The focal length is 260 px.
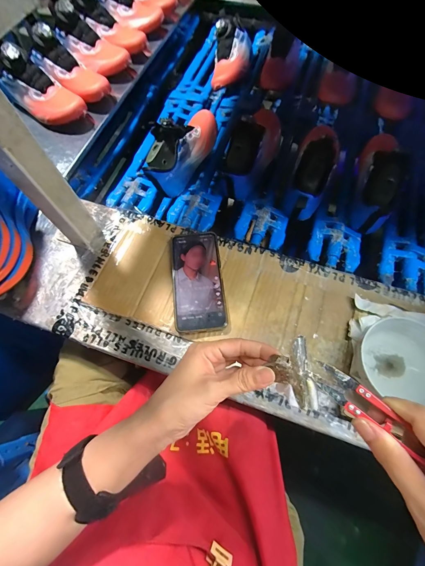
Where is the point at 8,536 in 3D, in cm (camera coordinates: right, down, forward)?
(-16.9, 21.1, 21.4)

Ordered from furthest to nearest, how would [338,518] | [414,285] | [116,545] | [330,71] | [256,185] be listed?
[338,518] → [330,71] → [256,185] → [414,285] → [116,545]

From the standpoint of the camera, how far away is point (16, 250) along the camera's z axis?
0.41 m

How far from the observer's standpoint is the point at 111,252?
43.5 cm

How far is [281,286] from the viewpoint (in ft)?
1.34

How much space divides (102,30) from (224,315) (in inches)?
28.53

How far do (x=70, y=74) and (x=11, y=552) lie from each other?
0.76 meters

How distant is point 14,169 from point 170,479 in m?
0.44

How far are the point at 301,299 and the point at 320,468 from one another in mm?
886

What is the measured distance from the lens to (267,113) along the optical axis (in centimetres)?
55.0

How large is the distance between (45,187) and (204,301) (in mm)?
253

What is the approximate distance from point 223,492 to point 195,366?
0.746 ft

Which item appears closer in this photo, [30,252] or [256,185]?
[30,252]

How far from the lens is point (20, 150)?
0.888 ft

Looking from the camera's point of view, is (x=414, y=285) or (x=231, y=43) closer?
(x=414, y=285)

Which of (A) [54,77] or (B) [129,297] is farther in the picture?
(A) [54,77]

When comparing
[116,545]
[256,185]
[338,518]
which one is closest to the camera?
[116,545]

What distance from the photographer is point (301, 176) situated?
0.46m

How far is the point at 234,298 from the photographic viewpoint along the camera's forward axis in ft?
1.31

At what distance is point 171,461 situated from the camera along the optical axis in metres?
0.41

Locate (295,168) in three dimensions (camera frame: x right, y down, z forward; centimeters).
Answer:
(15.5, -21.4, 48.2)

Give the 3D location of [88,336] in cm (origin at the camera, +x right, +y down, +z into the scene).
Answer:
(-18.7, 8.1, 38.8)

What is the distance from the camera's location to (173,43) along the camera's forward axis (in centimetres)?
76.6
